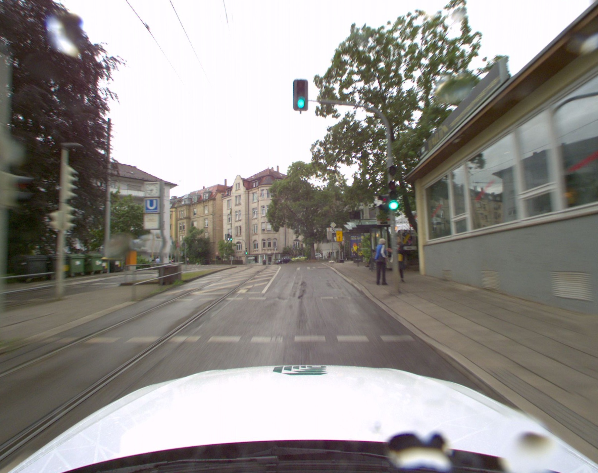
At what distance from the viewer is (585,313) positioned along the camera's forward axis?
5703 mm

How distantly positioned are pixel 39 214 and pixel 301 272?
1538 centimetres

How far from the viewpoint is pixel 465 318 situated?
6322 mm

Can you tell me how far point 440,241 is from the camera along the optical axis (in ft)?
39.3

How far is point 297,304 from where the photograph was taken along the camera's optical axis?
8.92m

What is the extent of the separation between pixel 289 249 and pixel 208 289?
5925 cm

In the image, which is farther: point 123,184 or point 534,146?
point 123,184

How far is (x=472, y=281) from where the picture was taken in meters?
9.57

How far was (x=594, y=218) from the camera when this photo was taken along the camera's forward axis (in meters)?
5.48

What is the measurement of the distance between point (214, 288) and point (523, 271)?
9959mm

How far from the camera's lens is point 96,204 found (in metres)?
24.3

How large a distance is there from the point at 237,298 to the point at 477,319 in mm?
6636

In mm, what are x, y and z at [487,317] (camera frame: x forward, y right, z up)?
(6313, 3631, -1543)

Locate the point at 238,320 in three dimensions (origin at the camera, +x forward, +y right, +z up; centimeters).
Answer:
(710, -134, -182)

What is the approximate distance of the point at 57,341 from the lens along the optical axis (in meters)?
6.09

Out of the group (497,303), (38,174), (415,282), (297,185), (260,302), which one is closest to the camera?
(497,303)

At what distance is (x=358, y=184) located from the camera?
17.0 metres

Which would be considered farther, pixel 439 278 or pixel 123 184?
pixel 123 184

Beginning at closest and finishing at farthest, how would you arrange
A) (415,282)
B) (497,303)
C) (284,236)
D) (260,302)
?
1. (497,303)
2. (260,302)
3. (415,282)
4. (284,236)

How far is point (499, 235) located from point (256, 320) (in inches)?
246

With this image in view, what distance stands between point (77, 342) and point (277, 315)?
3.95 m

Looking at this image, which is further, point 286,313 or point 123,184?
point 123,184

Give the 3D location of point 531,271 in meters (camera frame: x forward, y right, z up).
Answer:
(7.01, 4.97, -0.75)
